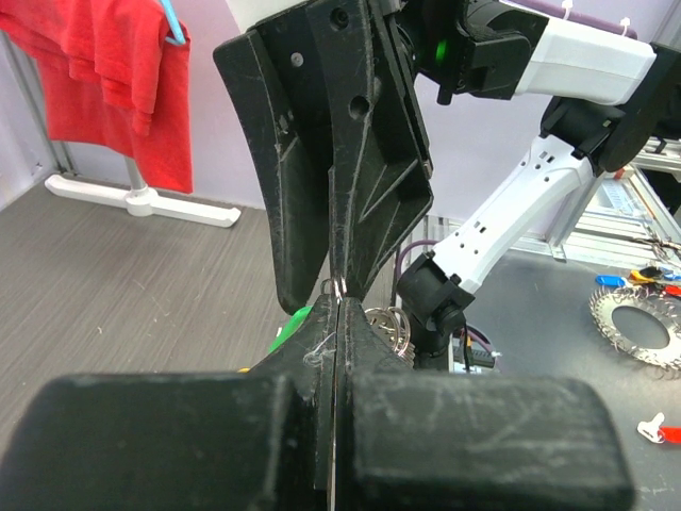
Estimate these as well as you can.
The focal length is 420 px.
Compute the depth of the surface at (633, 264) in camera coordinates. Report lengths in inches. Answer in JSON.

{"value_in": 30.7}

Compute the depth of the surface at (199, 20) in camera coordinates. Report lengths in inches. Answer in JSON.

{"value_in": 25.4}

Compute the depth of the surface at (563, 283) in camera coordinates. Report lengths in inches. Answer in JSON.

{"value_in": 28.6}

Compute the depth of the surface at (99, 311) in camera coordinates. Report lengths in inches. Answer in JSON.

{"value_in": 23.3}

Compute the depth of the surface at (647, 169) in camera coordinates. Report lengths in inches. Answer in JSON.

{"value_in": 43.6}

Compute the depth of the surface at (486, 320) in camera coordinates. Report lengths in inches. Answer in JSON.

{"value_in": 25.5}

